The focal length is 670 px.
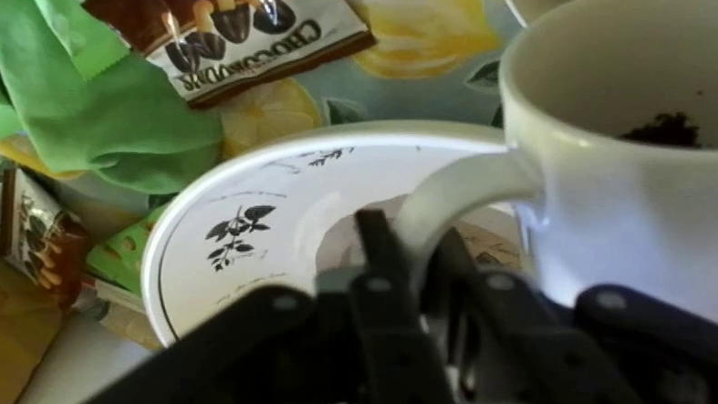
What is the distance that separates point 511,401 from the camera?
0.10 metres

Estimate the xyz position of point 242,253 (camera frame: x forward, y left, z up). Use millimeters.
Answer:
(408, 72, -31)

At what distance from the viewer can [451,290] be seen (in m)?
0.14

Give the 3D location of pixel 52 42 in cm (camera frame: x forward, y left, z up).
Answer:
(31.8, 15.4, 8.0)

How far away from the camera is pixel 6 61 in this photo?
0.32 m

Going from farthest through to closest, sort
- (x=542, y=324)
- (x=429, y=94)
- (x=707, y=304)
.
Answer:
1. (x=429, y=94)
2. (x=707, y=304)
3. (x=542, y=324)

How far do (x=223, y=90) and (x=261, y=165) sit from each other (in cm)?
5.3

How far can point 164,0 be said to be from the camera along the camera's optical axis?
288 mm

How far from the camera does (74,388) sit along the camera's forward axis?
0.50 meters

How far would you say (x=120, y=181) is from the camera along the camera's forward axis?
1.244 feet

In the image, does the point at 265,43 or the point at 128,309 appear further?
the point at 128,309

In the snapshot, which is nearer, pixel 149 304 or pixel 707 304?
pixel 707 304

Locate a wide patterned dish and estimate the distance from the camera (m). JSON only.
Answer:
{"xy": [197, 231], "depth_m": 0.363}

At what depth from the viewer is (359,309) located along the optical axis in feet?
0.38

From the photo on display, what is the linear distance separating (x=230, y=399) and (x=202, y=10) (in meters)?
0.23

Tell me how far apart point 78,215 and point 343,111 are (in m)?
0.22

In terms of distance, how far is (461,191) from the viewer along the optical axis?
153 mm

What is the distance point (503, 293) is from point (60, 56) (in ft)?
0.91

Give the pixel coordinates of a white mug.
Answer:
[667,231]
